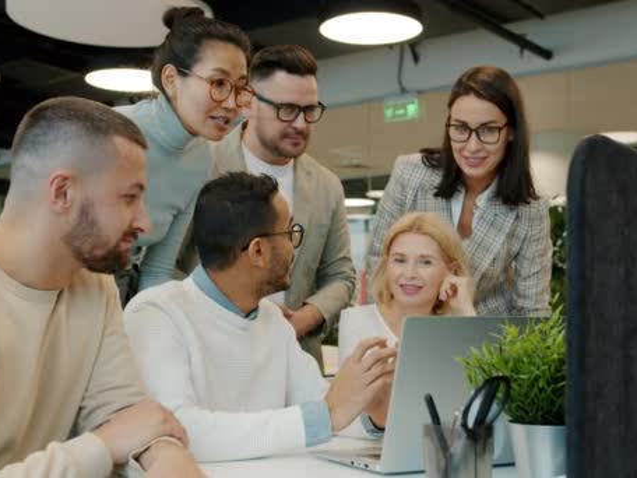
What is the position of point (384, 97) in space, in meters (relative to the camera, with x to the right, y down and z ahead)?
(0.61, -1.29, 7.75)

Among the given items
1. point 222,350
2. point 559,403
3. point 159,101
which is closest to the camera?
point 559,403

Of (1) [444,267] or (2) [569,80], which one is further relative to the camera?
(2) [569,80]

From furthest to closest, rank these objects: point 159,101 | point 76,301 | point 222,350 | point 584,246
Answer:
point 159,101 → point 222,350 → point 76,301 → point 584,246

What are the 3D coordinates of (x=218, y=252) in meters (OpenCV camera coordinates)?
(-0.23, 0.03, 1.94)

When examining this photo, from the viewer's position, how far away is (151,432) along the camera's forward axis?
55.1 inches

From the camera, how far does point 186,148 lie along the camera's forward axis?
239 centimetres

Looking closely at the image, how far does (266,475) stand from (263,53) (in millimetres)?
1588

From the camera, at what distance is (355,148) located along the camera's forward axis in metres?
8.03

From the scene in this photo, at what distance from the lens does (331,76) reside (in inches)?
319

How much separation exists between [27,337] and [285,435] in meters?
0.49

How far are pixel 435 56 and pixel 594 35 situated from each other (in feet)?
4.64

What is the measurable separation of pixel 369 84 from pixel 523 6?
1843 millimetres

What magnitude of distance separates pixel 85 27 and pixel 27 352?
3.39 meters

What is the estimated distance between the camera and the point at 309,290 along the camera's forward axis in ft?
9.05

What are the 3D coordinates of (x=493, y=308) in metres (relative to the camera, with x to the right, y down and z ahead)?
(0.52, 0.21, 2.53)

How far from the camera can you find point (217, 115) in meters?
2.37

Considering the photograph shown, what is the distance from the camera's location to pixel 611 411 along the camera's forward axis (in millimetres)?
909

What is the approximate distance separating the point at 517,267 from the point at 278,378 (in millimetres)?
926

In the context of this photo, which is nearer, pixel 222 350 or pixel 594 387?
pixel 594 387

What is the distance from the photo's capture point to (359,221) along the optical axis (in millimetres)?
8001

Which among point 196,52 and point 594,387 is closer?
point 594,387

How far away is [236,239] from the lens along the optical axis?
195 cm
